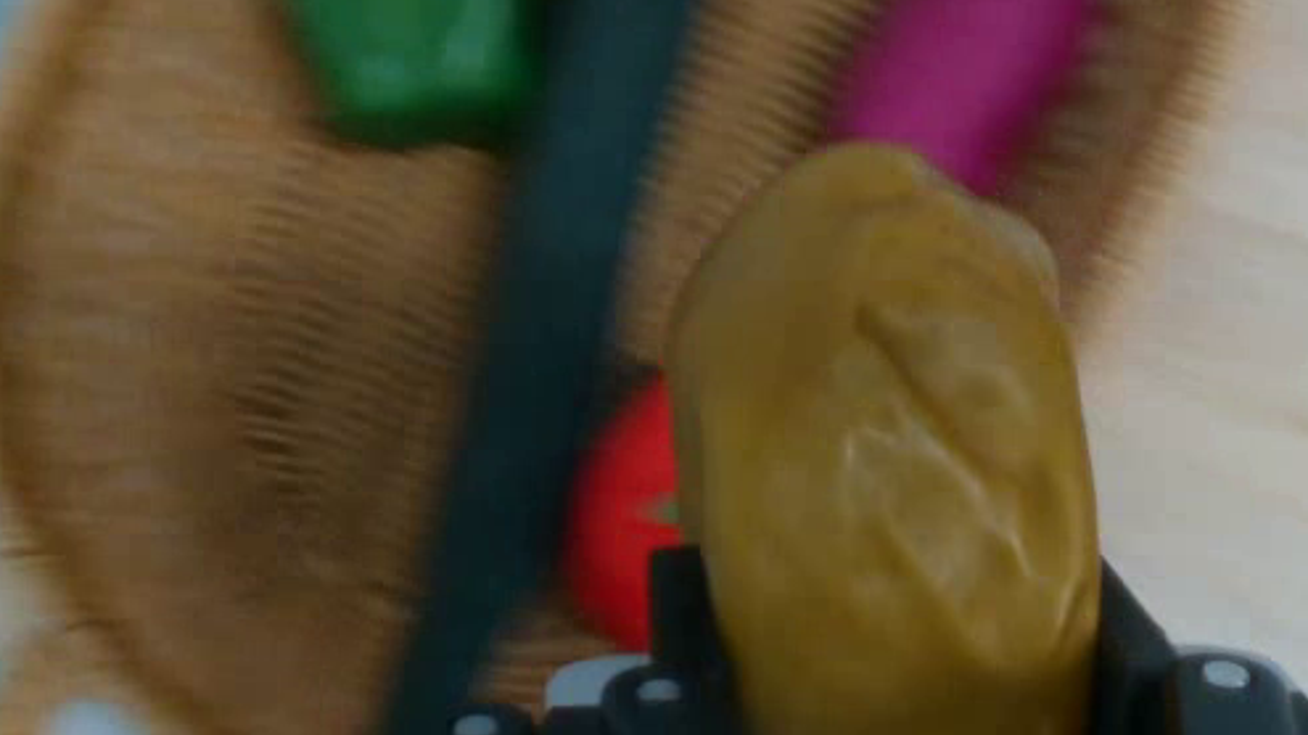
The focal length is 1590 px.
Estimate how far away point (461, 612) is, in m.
0.372
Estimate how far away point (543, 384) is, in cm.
38.1
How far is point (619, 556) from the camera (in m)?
0.364
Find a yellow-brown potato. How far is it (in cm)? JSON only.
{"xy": [897, 503], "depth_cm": 15.8}
